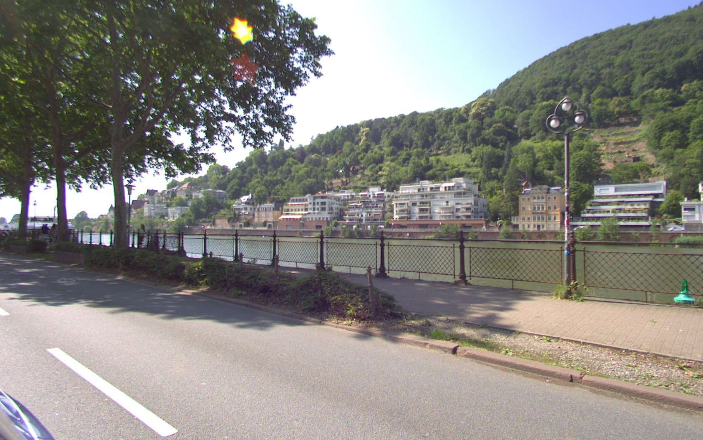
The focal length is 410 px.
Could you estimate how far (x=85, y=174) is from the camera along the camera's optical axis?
4147 centimetres

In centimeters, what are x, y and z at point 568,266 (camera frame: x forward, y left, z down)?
(811, -426, 89)

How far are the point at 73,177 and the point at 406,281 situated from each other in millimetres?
51295

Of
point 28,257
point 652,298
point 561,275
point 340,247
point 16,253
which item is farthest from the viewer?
point 16,253

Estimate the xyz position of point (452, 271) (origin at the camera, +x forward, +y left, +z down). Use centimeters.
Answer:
(1038, -252, 125)

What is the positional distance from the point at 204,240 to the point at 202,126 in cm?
1040

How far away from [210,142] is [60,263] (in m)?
10.8

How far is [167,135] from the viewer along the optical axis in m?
30.5

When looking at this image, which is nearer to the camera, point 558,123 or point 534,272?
point 558,123

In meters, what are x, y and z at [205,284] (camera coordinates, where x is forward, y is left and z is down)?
(10.32, 3.63, 1.55)

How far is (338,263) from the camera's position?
13.2 metres

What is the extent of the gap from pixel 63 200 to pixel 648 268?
30.7 meters

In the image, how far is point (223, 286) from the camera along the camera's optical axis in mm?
9736

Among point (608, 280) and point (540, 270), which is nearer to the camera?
point (608, 280)

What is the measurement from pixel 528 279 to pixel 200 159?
25882 millimetres

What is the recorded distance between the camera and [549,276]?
28.9 ft

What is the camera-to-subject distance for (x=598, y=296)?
8440 mm

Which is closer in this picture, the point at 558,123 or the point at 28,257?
the point at 558,123

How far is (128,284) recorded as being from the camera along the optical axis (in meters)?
11.7

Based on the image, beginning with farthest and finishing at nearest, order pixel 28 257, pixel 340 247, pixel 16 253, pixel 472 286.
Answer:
pixel 16 253 → pixel 28 257 → pixel 340 247 → pixel 472 286

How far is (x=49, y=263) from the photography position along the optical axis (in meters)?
18.8

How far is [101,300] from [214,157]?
22.7 m

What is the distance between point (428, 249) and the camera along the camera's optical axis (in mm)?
10713
